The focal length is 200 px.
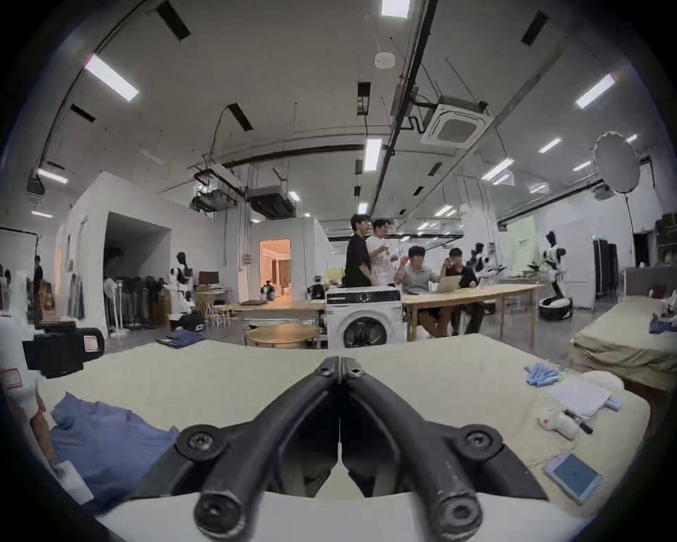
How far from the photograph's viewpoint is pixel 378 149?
3427mm

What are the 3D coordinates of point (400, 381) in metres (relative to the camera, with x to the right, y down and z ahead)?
(0.216, 0.384, 0.607)

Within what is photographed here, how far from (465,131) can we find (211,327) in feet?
20.127

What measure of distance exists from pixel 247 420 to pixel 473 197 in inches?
299.34

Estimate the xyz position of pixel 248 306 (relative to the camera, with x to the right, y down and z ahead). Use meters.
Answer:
(-0.811, 0.317, 1.664)

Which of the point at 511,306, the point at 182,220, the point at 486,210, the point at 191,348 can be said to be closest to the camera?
the point at 191,348

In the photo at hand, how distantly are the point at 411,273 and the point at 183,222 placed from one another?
5.552 meters

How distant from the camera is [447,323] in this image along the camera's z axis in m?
2.063

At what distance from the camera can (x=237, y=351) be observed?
3.053ft

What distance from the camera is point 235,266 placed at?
578.1 centimetres

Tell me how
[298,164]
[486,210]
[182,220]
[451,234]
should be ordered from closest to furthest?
[182,220] → [486,210] → [298,164] → [451,234]

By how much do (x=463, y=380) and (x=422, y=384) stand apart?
14.7 cm

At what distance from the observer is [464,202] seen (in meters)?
5.834

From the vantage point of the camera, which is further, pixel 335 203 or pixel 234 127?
pixel 335 203

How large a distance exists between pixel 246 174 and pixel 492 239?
8.336m

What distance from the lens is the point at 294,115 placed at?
13.746ft

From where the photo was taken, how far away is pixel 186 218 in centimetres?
433.8

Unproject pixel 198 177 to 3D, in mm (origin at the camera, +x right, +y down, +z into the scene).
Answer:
(-3679, -2466, 4066)

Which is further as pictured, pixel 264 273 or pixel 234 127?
pixel 264 273

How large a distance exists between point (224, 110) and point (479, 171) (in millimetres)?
8210

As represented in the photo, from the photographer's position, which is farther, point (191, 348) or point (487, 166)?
point (487, 166)

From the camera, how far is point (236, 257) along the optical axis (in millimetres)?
5800

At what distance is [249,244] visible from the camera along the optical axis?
6.476 meters
